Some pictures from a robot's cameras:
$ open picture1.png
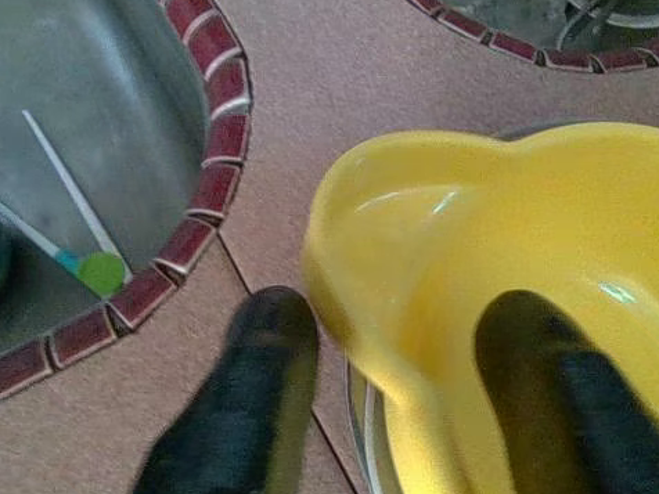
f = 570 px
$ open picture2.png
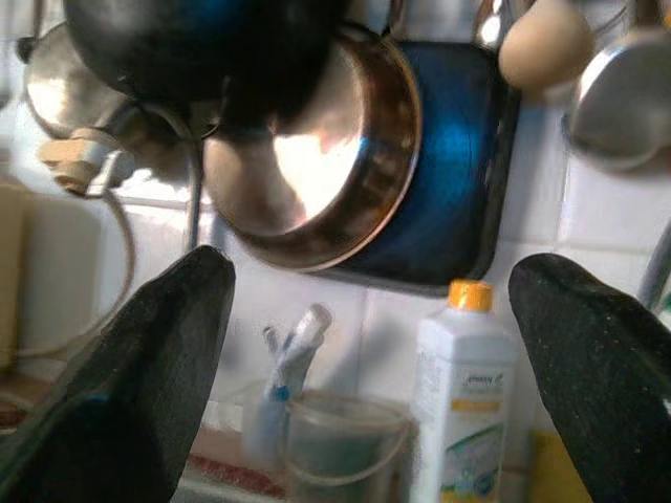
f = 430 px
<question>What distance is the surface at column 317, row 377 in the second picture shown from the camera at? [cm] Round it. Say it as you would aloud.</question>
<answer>Forty-nine centimetres.</answer>
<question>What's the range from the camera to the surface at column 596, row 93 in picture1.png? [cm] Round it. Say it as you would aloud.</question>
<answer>Twenty centimetres.</answer>
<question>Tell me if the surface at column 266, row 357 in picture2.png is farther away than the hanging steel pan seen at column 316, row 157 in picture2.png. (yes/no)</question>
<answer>Yes.</answer>
